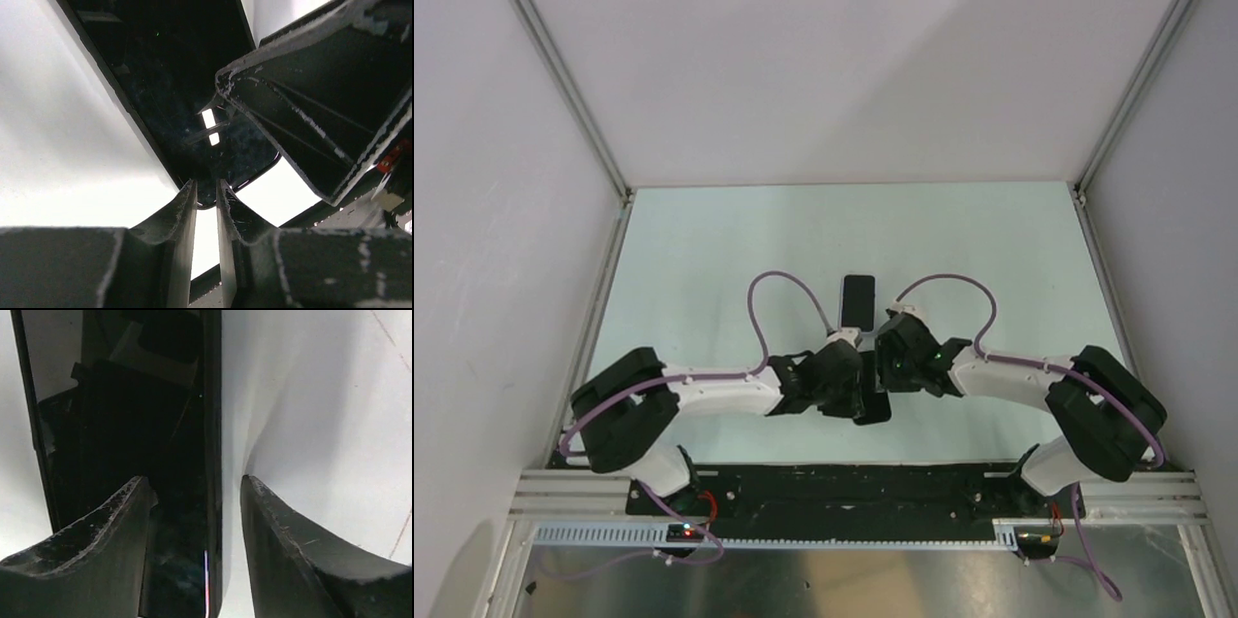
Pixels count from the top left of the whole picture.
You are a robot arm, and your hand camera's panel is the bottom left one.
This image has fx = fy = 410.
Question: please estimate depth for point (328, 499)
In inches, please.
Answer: Depth: 5.8 in.

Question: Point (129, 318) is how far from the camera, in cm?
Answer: Depth: 13.1 cm.

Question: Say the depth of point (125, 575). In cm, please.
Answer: I'd say 9.9 cm.

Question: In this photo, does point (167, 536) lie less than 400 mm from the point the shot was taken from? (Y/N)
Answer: Y

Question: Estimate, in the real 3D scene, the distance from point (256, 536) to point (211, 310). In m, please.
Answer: About 0.070 m, straight-line.

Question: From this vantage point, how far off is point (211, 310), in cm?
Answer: It's about 12.3 cm away.

